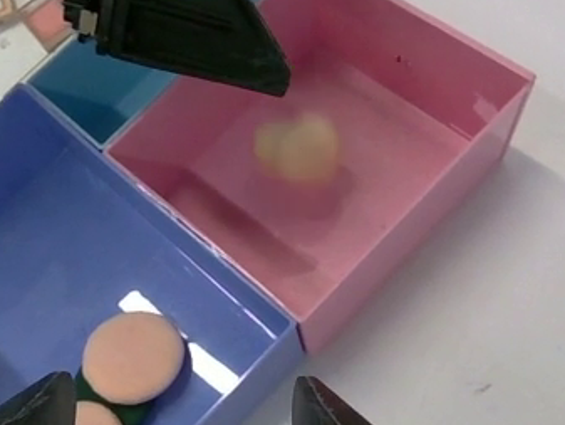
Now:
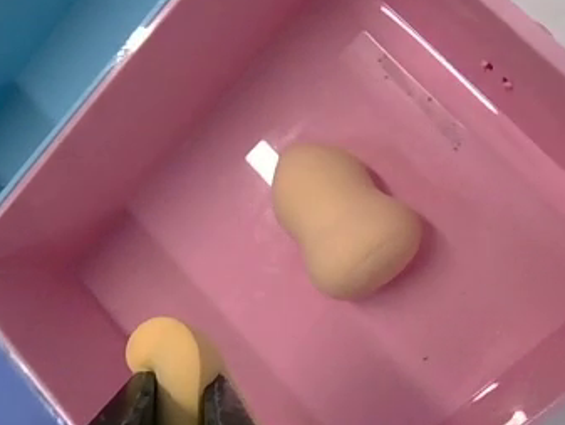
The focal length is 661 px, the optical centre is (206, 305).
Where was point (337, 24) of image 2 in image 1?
[313, 67]
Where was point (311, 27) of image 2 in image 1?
[299, 69]
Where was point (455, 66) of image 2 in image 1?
[379, 81]
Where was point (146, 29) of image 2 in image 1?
hidden
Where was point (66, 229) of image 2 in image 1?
[159, 160]
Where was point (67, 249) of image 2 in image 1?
[153, 182]
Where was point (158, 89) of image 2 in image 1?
hidden
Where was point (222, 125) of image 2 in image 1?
[249, 119]
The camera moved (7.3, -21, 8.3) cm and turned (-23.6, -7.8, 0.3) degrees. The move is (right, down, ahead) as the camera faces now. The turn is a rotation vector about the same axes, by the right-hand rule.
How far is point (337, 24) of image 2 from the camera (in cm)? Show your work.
In image 1: (313, 67)
Lens distortion: small
With the camera's turn undone = (313, 67) rotated by (23.6, 7.8, -0.3) degrees = (455, -341)
Shift in y = -341 - 24 = -365 px
Pixels from centre = -341 - 305 = -646 px
Depth = (focal length * move down - pixels from centre * move ahead) / shift = (661 * (-21) - (-646) * 8.3) / (-365) = (-13881 - (-5361.8)) / (-365) = -8519.2 / (-365) = 23.3 cm
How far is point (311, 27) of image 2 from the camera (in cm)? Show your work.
In image 1: (299, 69)
Lens distortion: small
With the camera's turn undone = (299, 69) rotated by (23.6, 7.8, -0.3) degrees = (435, -336)
Shift in y = -336 - 27 = -363 px
Pixels from centre = -336 - 305 = -641 px
Depth = (focal length * move down - pixels from centre * move ahead) / shift = (661 * (-21) - (-641) * 8.3) / (-363) = (-13881 - (-5320.3)) / (-363) = -8560.7 / (-363) = 23.6 cm
